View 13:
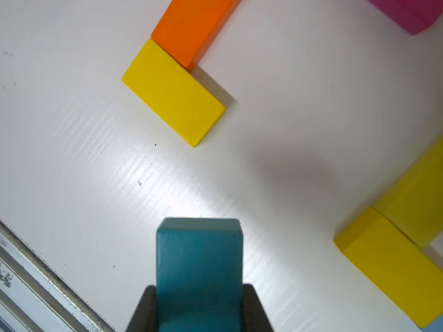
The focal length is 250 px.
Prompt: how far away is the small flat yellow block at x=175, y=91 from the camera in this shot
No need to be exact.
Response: 0.15 m

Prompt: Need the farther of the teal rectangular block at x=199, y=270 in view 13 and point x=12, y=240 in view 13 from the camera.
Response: point x=12, y=240 in view 13

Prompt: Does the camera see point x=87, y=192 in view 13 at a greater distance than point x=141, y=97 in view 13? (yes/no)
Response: yes

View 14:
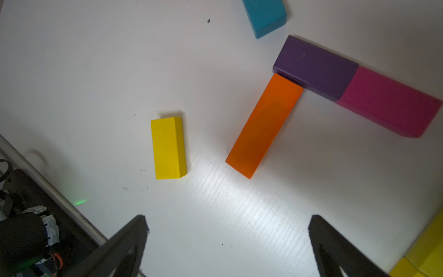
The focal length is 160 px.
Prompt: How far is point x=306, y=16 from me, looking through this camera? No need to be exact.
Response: 0.15 m

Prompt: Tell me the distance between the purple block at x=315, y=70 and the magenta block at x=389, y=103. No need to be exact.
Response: 0.06 m

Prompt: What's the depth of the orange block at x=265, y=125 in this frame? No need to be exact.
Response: 0.15 m

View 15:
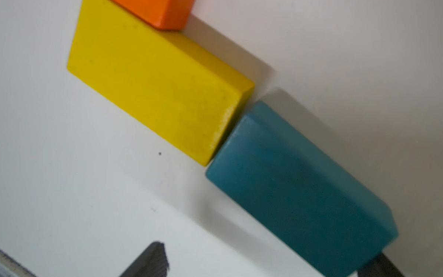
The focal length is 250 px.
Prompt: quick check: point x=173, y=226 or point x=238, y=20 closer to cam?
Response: point x=238, y=20

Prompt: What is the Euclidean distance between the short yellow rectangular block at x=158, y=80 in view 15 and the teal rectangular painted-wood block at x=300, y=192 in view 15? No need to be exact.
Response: 0.06 m

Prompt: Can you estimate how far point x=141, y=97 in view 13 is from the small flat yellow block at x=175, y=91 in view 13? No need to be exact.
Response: 0.02 m

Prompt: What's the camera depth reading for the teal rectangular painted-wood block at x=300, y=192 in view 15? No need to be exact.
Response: 0.08 m

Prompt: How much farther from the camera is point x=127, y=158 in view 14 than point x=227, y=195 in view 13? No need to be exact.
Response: 0.03 m

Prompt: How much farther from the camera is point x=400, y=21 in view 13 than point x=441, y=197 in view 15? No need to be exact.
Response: 0.07 m

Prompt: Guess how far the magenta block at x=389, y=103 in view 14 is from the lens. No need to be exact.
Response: 0.12 m

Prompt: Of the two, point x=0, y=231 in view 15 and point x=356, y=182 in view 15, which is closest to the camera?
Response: point x=356, y=182 in view 15

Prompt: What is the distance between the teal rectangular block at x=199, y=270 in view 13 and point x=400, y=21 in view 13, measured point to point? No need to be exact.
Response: 0.16 m

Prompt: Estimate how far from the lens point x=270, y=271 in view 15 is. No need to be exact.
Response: 0.11 m

